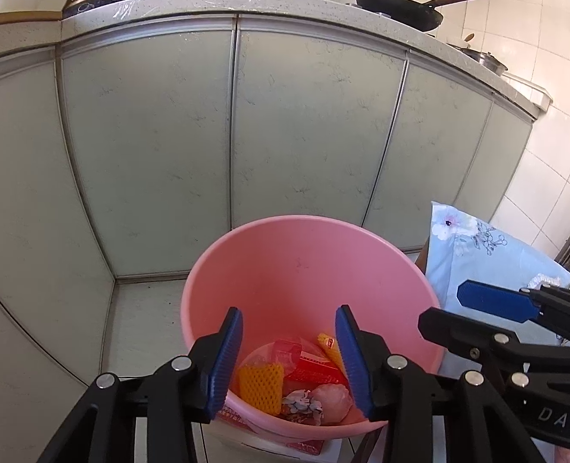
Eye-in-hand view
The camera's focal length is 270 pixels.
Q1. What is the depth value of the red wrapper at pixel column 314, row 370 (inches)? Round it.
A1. 13

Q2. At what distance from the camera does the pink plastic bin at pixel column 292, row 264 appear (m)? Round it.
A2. 0.32

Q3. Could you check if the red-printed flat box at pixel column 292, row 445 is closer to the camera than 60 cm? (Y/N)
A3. Y.

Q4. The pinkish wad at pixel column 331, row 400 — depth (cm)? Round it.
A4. 29

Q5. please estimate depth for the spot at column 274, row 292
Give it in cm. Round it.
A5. 34

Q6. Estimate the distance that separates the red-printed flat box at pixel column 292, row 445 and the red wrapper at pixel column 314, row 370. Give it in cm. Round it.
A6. 13

